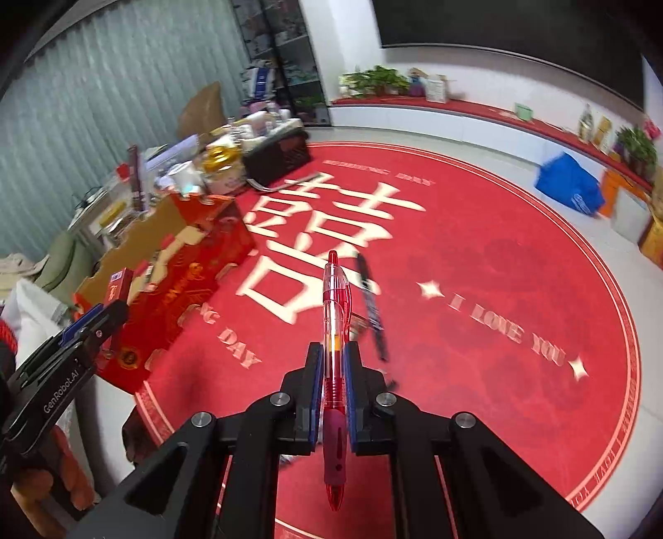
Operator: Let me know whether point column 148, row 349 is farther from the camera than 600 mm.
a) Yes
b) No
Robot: b
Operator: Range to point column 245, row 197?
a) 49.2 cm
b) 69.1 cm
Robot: a
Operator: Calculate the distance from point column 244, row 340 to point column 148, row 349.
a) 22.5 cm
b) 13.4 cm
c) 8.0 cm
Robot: b
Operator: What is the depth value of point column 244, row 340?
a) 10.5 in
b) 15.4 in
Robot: a
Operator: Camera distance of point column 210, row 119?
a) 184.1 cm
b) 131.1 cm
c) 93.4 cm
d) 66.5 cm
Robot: b
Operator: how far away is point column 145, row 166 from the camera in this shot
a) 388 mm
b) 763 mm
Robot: a
